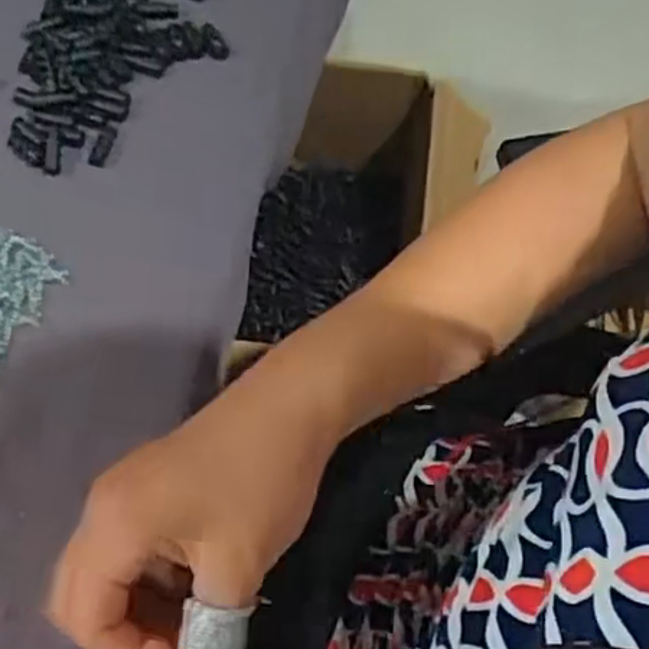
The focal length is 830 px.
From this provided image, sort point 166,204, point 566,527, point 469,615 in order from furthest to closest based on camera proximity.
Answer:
point 166,204 > point 469,615 > point 566,527

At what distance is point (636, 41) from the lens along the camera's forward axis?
5.260ft

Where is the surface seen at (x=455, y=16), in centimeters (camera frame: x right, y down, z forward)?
(18.7, -44.6, 125.9)

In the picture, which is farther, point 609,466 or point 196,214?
point 196,214

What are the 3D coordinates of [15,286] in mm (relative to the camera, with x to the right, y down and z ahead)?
(-157, -20, 416)

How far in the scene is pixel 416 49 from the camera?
1.285 meters

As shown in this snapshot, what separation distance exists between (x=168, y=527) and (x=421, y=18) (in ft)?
3.564

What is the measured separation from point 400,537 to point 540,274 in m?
0.163

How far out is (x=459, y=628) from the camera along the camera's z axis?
1.078ft

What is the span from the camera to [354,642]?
413 millimetres

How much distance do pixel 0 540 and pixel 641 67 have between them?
5.274ft

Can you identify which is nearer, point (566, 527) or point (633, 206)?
point (566, 527)

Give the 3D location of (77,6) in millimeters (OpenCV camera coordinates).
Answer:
(-151, -194, 511)

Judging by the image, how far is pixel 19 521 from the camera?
367 millimetres

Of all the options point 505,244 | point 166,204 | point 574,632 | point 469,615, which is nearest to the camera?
point 574,632

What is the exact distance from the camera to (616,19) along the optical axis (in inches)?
60.10

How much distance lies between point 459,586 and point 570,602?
0.085 m

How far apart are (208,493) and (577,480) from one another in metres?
0.127

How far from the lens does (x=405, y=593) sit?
0.403 meters

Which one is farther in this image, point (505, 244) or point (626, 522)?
point (505, 244)

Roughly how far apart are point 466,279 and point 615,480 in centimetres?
11.8

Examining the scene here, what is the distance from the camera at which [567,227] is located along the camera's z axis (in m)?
0.365

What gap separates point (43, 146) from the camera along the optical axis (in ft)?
1.524
